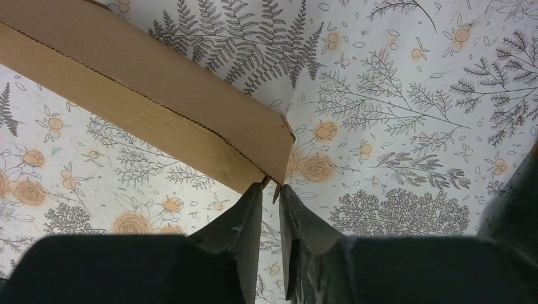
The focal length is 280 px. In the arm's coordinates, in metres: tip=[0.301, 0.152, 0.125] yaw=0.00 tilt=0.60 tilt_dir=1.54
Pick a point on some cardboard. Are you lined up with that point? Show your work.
Cardboard: pixel (72, 47)
Spot straight below the gripper: (269, 140)
Error right in the image ≈ -0.098 m
Error up in the image ≈ 0.074 m
Image right, in the arm's axes = (cos(yaw), sin(yaw)) = (cos(0.00), sin(0.00)) = (1.000, 0.000)
Image up, in the arm's axes = (-sin(yaw), cos(yaw)) = (0.000, 1.000)
Move = error right · image right + error up · image up = -0.098 · (1.000, 0.000) + 0.074 · (0.000, 1.000) = (-0.098, 0.074) m
Goal = tip + move = (0.301, 0.152) + (-0.098, 0.074) = (0.203, 0.226) m
Length of the move = √((-0.098)² + 0.074²) = 0.123 m
Lined up (within 0.02 m)? 0.123 ≥ 0.02, so no
